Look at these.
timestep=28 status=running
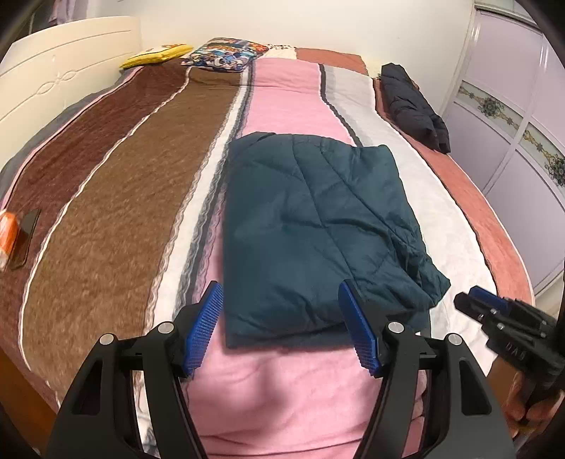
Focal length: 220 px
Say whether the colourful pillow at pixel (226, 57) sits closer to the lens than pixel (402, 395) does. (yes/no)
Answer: No.
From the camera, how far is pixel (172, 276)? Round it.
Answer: 26 cm, roughly.
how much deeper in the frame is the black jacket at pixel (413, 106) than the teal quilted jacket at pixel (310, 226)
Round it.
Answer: Around 60 cm deeper.
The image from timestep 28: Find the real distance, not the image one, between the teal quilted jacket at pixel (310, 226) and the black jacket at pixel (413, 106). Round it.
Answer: Approximately 108 cm.
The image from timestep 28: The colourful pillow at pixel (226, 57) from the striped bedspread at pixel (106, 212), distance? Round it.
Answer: About 98 cm, straight-line.
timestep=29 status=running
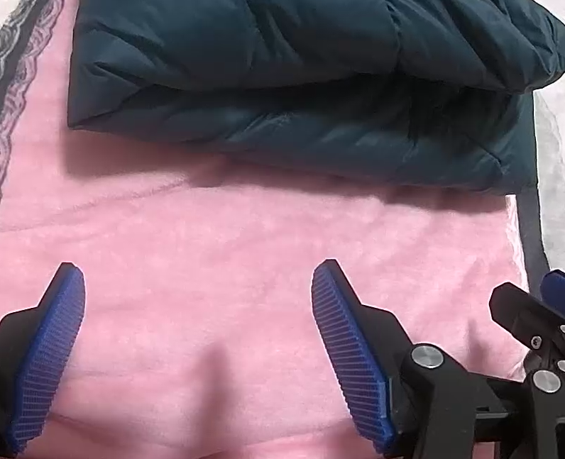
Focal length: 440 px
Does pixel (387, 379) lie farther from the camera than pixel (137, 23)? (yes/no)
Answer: No.
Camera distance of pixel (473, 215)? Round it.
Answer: 28 cm.
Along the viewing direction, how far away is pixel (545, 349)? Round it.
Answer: That's 14 cm.
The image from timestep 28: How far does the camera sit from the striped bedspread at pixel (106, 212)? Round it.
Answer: It's roughly 29 cm from the lens.
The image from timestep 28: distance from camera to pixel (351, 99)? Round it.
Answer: 95 cm, roughly.
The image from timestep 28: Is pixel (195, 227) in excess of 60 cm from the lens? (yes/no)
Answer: No.
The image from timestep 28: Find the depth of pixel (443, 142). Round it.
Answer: 77 cm, roughly.
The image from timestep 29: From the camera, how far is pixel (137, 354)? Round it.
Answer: The camera is 18 cm from pixel (137, 354).
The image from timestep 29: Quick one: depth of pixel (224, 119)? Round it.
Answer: Roughly 18 cm from the viewpoint.
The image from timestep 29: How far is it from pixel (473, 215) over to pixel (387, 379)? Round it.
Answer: Roughly 23 cm.
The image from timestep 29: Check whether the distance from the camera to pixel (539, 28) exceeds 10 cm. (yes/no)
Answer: Yes.
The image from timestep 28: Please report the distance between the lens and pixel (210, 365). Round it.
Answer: It's 21 cm away.
